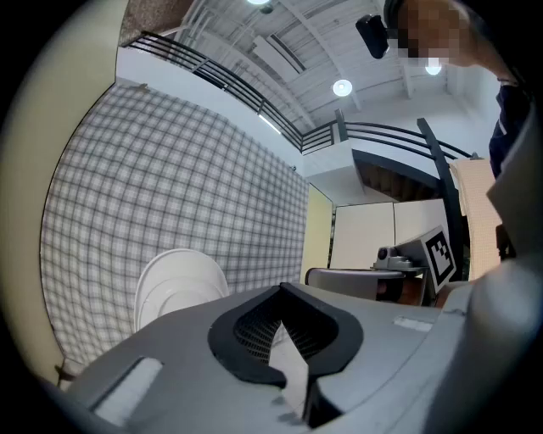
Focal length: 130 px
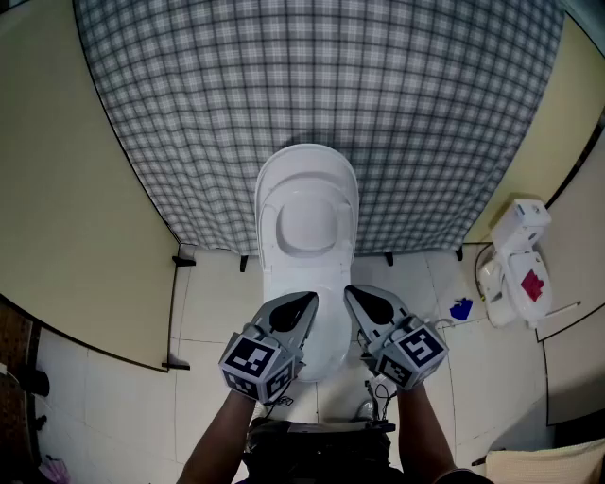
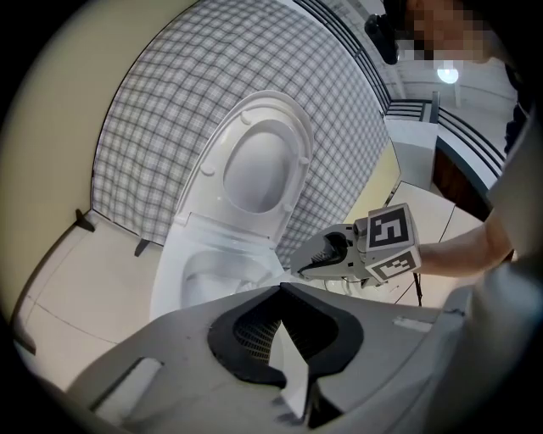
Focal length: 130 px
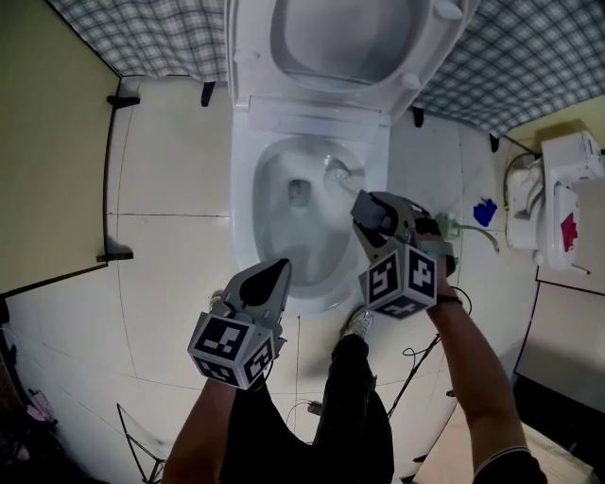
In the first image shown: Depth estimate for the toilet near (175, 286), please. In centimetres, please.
32.6 centimeters
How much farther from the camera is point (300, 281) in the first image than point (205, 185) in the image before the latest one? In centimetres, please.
87.6 centimeters
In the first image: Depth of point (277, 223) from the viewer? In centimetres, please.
100.2 centimeters
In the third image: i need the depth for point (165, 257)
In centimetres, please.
22.1 centimeters
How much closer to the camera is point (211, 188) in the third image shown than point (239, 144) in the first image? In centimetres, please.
43.9 centimeters
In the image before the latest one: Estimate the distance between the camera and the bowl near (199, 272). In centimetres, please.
34.8 centimeters
